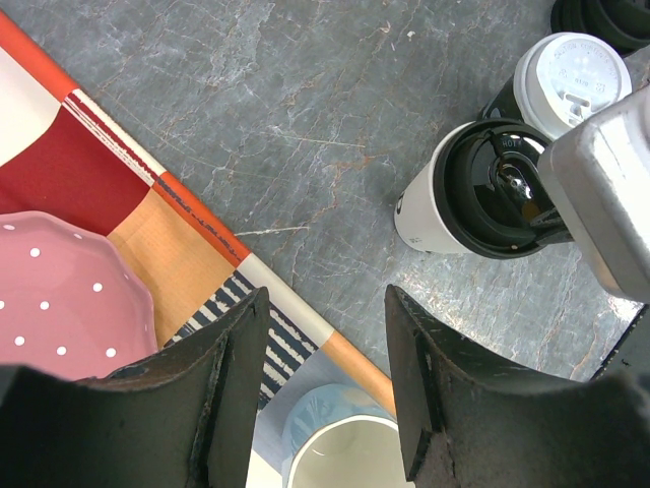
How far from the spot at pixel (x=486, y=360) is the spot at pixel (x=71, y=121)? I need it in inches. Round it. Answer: 14 inches.
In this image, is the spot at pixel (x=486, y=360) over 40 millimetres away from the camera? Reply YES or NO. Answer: YES.
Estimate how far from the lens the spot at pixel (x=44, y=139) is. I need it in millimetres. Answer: 309 millimetres.
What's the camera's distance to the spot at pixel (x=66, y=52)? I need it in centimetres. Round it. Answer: 32 centimetres.
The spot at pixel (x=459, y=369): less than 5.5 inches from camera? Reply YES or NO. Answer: YES.
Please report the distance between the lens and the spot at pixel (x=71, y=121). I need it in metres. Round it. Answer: 0.31 metres.
